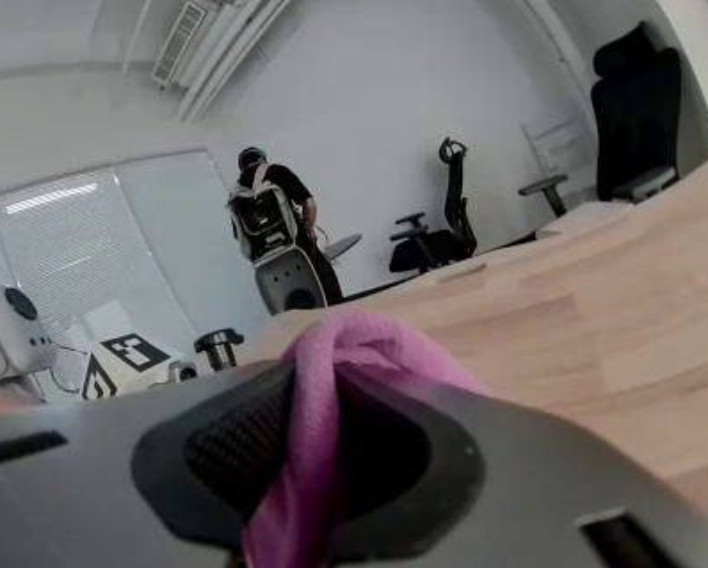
what is the distance from camera to pixel (390, 100) minus the distance to pixel (308, 397)
1.64 m
what is distance of pixel (490, 275) to the camera
0.46 m
I want to know how far pixel (470, 61) is from the camera.
1.39 m
At what distance from the camera does pixel (308, 20) appear?
1.60 m
Determine the distance from pixel (308, 397) to pixel (390, 100).
2.19 m
